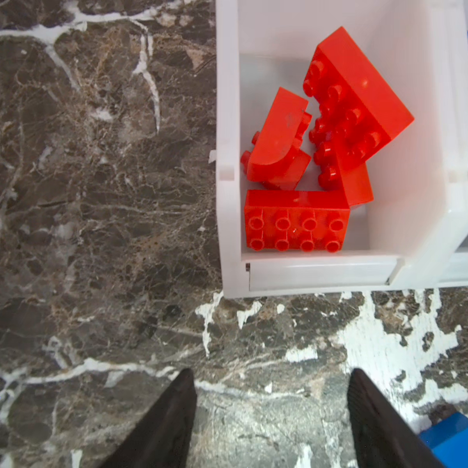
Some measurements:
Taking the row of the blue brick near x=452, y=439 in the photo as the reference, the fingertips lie above it.
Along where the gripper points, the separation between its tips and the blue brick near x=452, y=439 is 4.1 centimetres.
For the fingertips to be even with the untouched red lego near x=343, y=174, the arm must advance 10.8 centimetres.
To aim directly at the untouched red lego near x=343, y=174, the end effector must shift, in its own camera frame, up.
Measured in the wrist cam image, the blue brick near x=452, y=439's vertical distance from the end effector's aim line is 11.5 centimetres down.
